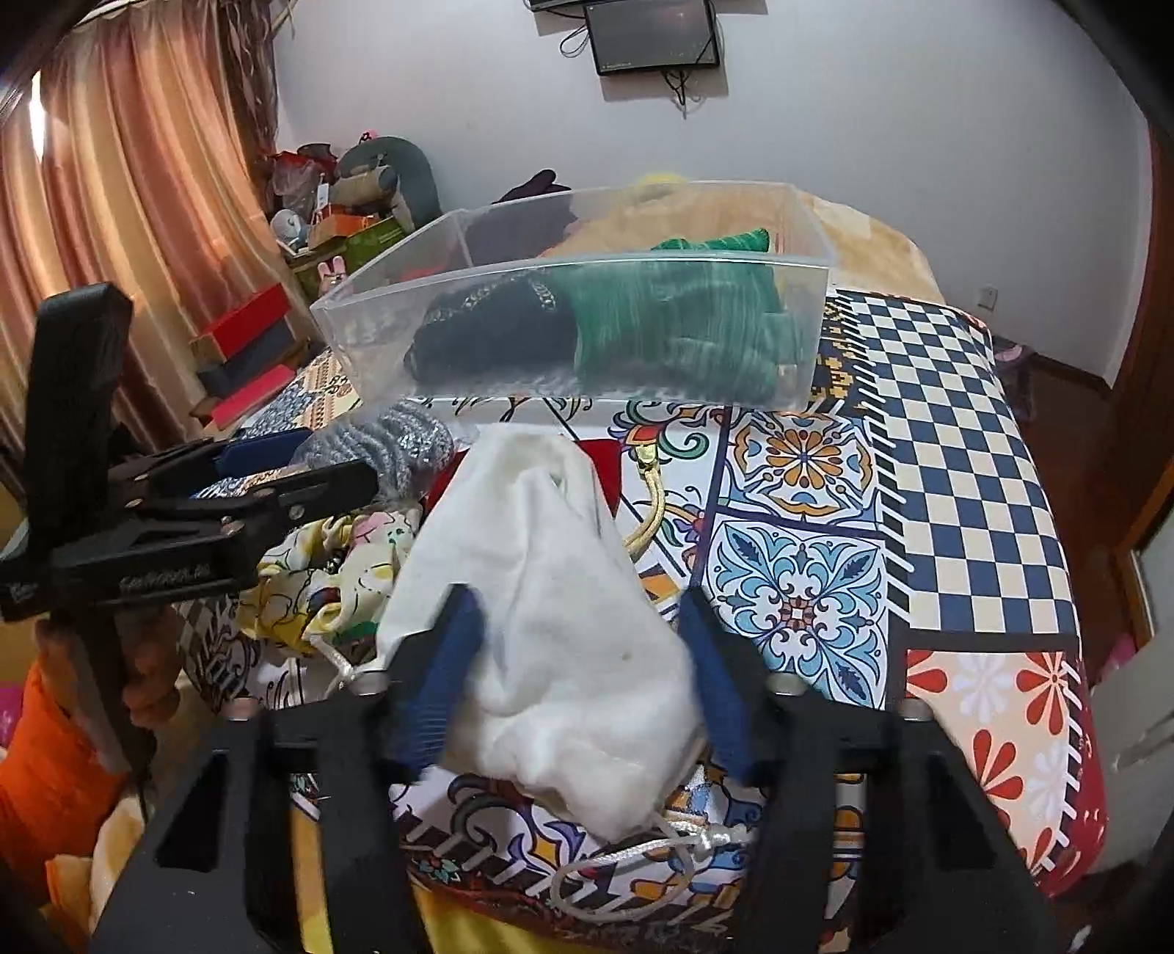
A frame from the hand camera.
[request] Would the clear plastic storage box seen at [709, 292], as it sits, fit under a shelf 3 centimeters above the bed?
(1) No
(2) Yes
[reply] (1) No
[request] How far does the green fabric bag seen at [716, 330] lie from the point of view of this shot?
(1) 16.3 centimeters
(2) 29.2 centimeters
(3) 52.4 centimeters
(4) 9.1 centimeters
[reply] (1) 16.3 centimeters
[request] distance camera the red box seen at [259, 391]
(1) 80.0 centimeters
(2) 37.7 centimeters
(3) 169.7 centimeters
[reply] (1) 80.0 centimeters
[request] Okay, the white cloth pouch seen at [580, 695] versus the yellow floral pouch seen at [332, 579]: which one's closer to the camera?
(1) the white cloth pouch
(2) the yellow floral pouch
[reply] (1) the white cloth pouch
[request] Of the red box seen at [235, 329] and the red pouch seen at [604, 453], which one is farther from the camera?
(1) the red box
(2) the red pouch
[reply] (1) the red box
